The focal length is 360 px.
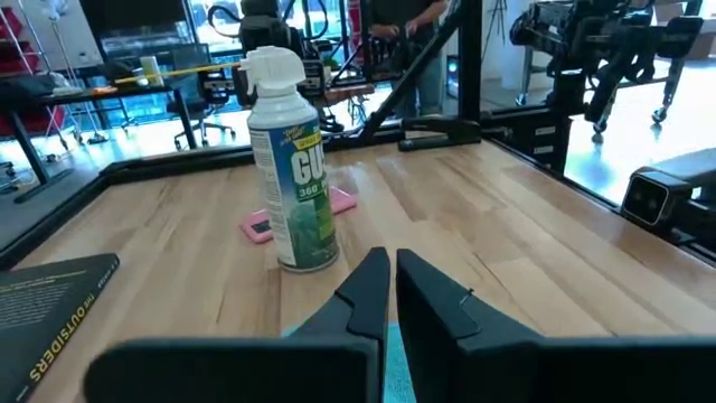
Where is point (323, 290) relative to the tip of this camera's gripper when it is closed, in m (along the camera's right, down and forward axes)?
(-0.045, 0.062, 0.234)

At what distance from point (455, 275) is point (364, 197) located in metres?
0.206

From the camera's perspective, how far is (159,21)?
3844 mm

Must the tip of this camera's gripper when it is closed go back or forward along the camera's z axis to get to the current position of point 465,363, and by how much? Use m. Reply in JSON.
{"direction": "back", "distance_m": 0.055}

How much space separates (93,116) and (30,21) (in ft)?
3.509

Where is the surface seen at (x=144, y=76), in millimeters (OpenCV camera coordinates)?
(-1731, -1026, 2883)

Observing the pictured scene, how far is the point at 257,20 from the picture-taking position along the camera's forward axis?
50.2cm

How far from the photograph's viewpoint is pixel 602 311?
283 millimetres

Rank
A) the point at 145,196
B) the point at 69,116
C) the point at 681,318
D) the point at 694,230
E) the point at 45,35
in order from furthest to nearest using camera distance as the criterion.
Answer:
the point at 69,116, the point at 45,35, the point at 145,196, the point at 694,230, the point at 681,318

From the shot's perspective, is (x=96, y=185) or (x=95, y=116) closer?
(x=96, y=185)

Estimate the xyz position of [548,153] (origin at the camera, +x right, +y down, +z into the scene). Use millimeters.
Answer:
(418, -113, 801)

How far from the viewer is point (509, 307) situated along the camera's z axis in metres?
0.298

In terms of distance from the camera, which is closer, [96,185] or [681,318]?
[681,318]

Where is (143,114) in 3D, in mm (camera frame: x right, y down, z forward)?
(-2655, -1100, 4403)

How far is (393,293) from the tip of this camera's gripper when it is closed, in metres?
0.218

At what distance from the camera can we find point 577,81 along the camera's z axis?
0.756 m

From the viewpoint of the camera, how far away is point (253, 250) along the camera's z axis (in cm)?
41.9

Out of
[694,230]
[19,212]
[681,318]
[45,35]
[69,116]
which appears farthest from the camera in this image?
[69,116]

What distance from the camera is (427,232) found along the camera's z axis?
0.414 meters

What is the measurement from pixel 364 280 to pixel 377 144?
0.651 m

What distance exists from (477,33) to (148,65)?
300.3cm

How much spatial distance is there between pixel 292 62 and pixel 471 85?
1.658ft

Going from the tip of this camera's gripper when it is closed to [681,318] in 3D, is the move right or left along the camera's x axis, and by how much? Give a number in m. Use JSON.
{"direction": "right", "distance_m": 0.231}

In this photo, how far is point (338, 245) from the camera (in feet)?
1.291

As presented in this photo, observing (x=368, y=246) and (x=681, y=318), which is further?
(x=368, y=246)

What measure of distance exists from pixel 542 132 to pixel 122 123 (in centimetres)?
502.2

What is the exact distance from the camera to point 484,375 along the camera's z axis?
0.158ft
